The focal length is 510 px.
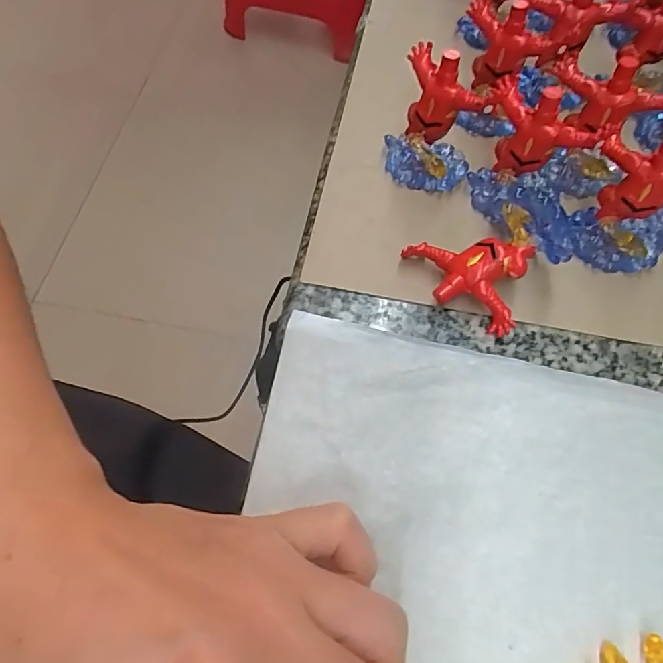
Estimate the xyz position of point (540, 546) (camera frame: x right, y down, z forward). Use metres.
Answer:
(0.067, 0.069, 0.165)

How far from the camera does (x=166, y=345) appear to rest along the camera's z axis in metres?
1.016

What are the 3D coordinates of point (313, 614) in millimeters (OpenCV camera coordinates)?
(-5, 71, 129)

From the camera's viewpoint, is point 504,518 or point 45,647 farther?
point 504,518

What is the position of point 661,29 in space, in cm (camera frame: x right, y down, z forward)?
(14.2, -13.0, 22.0)

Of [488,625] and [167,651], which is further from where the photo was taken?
[488,625]

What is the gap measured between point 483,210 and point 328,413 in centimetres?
10.9

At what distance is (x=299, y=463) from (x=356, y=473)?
0.77 inches

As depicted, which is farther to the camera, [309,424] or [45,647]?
[309,424]

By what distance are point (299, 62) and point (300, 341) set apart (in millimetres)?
1437

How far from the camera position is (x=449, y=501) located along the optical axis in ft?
0.558

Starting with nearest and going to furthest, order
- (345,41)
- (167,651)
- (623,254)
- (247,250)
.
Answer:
1. (167,651)
2. (623,254)
3. (345,41)
4. (247,250)

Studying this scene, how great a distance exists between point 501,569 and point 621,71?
18.1 centimetres

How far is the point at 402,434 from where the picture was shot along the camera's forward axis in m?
0.180

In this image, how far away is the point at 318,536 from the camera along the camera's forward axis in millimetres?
147

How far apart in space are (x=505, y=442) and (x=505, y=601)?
0.050 m

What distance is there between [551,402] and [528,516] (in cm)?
4.0

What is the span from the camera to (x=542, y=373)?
0.603 ft

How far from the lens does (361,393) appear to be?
185 mm

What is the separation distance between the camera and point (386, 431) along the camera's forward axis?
180 mm

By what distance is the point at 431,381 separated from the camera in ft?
0.610

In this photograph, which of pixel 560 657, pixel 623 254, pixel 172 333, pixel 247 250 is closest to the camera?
pixel 560 657

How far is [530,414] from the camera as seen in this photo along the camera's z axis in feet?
0.592
